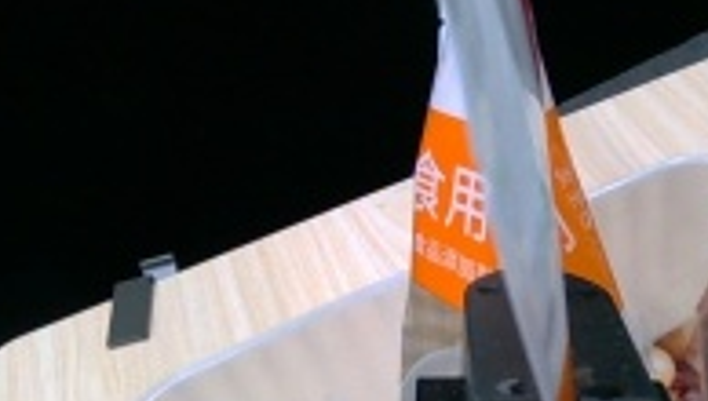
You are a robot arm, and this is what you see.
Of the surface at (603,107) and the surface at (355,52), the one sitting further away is the surface at (355,52).
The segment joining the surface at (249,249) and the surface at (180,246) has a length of 620 millimetres.
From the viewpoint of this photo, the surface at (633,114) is 445 millimetres away.
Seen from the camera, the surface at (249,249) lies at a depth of 447 millimetres.
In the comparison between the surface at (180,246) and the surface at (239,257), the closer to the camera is the surface at (239,257).
